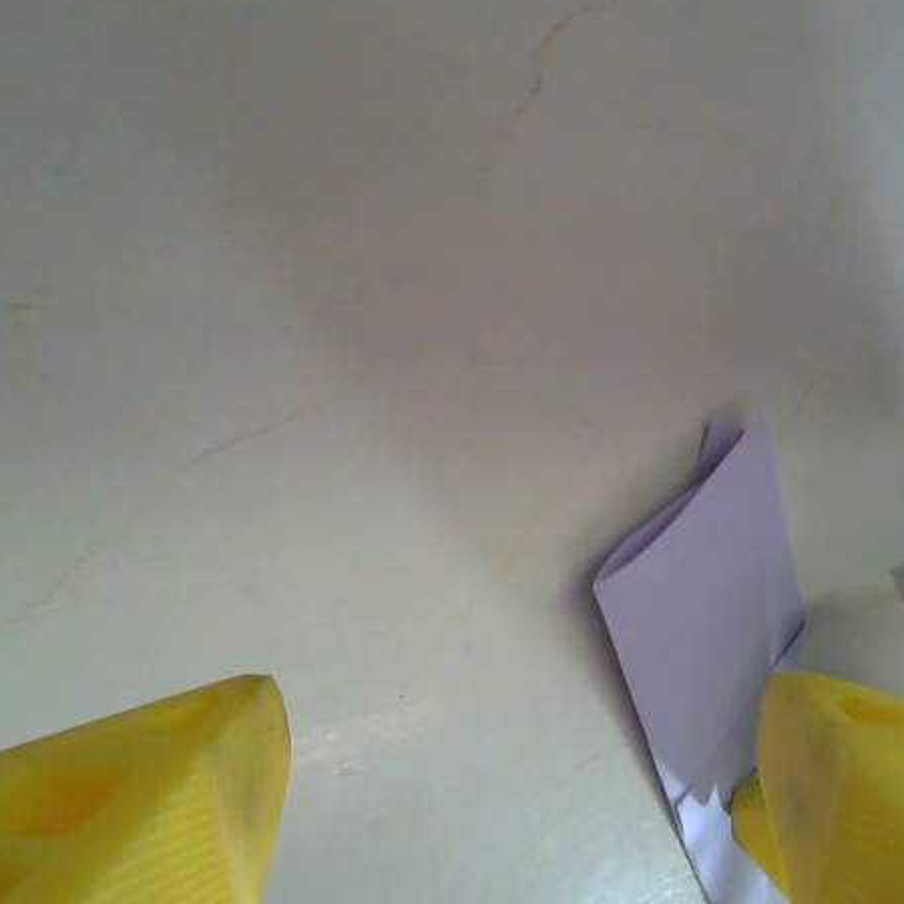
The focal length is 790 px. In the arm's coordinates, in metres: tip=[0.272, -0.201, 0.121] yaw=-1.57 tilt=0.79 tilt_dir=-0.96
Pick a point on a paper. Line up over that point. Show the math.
Paper: pixel (698, 593)
Where the gripper would land: (221, 570)
Gap right in the image ≈ 0.164 m
Gap up in the image ≈ -0.032 m
Image right, in the arm's axes = (cos(yaw), sin(yaw)) = (cos(-1.57), sin(-1.57)) = (0.001, -1.000)
Image up, in the arm's axes = (-sin(yaw), cos(yaw)) = (1.000, 0.001)
Move = gap right * image right + gap up * image up = 0.164 * (0.001, -1.000) + (-0.032) * (1.000, 0.001) = (-0.032, -0.164) m
Goal = tip + move = (0.272, -0.201) + (-0.032, -0.164) = (0.240, -0.365) m
Length of the move = sqrt((-0.032)^2 + (-0.164)^2) = 0.167 m
Lined up to begin with (within 0.02 m)? 0.167 >= 0.02, so no
